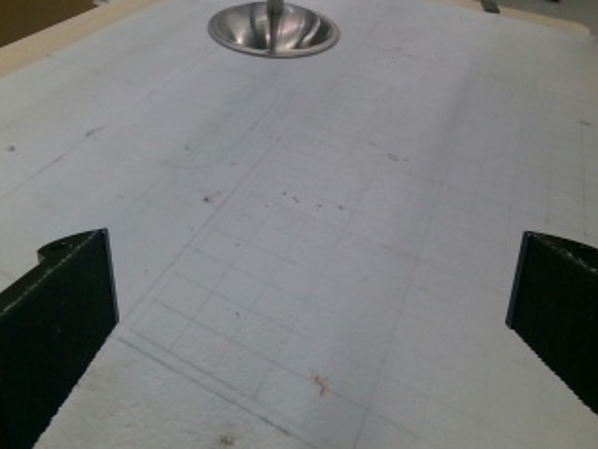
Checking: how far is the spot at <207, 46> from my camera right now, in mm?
424 mm
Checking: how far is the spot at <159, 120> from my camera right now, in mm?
325 mm
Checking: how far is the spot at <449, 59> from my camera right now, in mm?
452 mm
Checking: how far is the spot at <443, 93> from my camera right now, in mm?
398 mm
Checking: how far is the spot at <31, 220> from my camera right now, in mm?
241 mm
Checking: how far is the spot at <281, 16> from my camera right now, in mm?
460 mm
